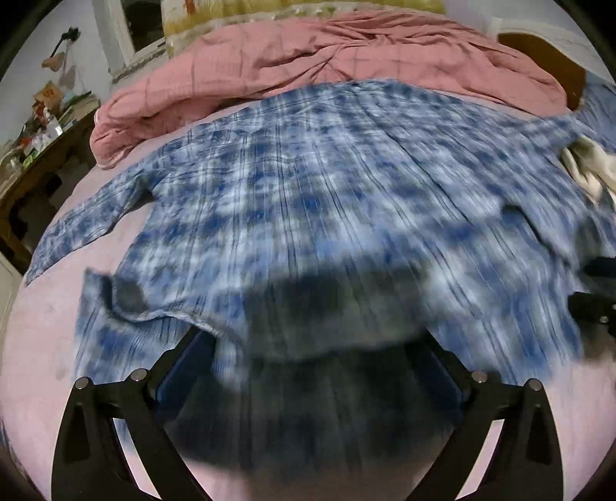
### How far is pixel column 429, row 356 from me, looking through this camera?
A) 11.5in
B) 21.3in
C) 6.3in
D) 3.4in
D) 3.4in

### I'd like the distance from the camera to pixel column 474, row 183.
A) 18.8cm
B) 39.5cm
A) 18.8cm

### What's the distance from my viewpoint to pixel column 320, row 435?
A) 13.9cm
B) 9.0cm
B) 9.0cm

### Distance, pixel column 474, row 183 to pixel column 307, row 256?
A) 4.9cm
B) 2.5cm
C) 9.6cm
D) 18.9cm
D) 18.9cm

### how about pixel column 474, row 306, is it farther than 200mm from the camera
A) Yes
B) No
B) No

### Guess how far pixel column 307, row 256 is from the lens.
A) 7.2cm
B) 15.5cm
B) 15.5cm

